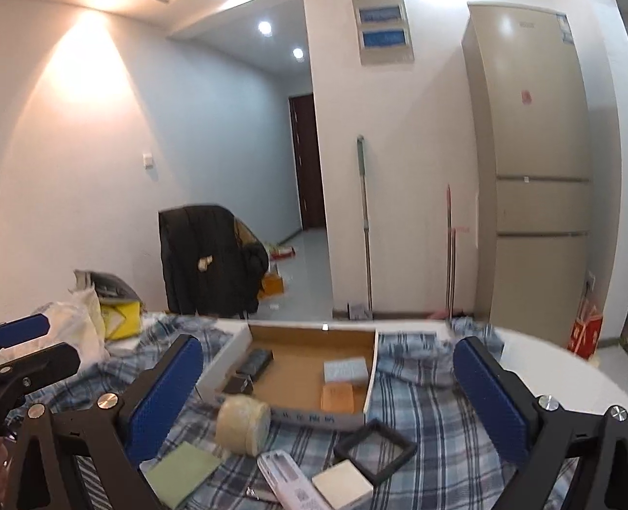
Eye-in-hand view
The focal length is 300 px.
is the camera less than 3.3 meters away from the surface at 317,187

No

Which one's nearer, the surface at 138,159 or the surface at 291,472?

The surface at 291,472

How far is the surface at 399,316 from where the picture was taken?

1.91 meters

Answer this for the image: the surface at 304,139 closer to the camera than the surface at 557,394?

No

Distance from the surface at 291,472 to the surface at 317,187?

4.50 meters

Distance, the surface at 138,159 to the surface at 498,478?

2.41 meters

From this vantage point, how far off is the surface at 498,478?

0.20 meters

